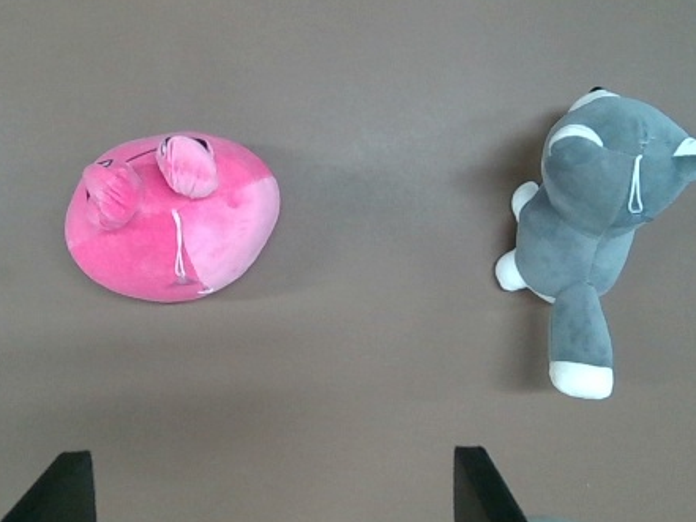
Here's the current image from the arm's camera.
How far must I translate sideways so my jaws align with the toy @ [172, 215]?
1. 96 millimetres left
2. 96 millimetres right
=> 1
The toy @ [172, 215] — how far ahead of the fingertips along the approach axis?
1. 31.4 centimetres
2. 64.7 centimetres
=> 1
